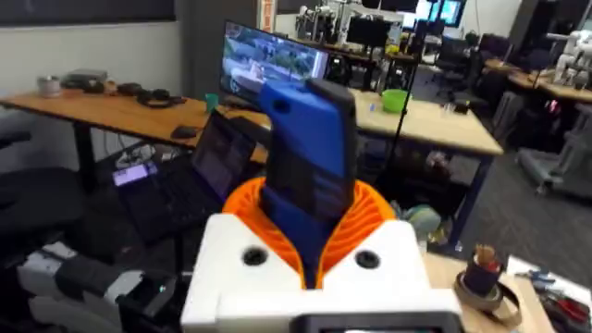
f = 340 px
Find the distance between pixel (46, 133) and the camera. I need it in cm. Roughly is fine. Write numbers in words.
Two hundred twenty-six centimetres
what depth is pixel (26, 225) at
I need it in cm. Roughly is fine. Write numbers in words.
One hundred thirty-nine centimetres
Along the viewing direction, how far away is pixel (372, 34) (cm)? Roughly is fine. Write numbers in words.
Five hundred fifteen centimetres
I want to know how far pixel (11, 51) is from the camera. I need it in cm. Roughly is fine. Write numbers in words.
One hundred ninety-five centimetres
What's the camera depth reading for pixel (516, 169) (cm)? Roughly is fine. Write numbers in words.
Three hundred seventy-six centimetres
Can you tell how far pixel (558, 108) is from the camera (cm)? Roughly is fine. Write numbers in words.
Four hundred five centimetres
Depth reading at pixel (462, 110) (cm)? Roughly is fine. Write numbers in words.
Two hundred seventy-three centimetres
